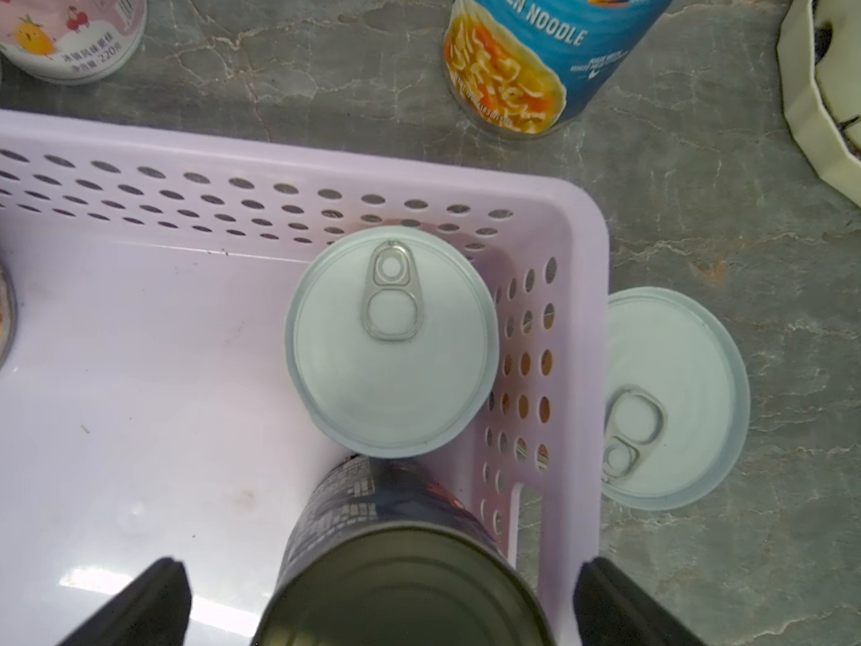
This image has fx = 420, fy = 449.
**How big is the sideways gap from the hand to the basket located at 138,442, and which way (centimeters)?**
left 11.2 cm

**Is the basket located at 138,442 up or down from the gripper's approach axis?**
down

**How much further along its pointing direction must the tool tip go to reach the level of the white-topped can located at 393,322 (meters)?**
about 0.069 m

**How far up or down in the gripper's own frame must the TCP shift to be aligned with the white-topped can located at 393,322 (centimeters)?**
up 3.3 cm

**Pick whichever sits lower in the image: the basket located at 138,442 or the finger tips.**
the finger tips

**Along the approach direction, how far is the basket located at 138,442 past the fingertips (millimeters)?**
about 91 mm

